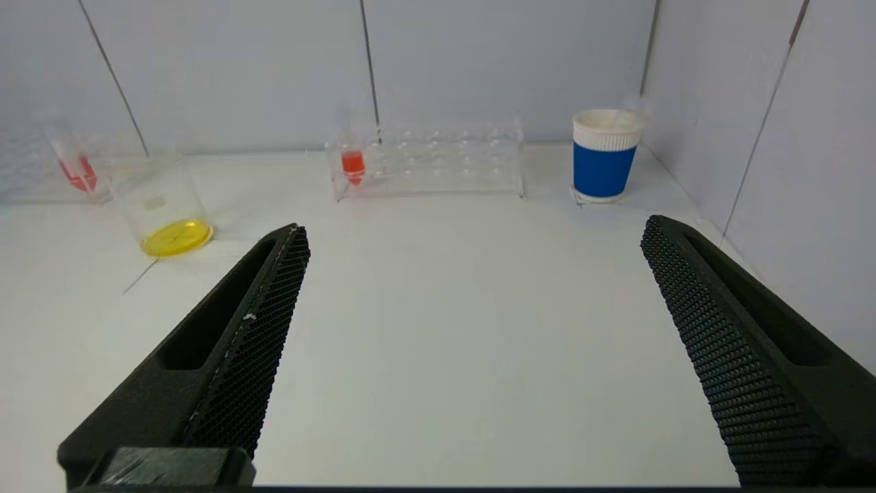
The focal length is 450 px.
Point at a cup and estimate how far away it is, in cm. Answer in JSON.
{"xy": [606, 132], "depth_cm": 46.5}
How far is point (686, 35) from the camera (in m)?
0.524
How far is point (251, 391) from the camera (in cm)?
8.7
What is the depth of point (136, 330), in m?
0.386
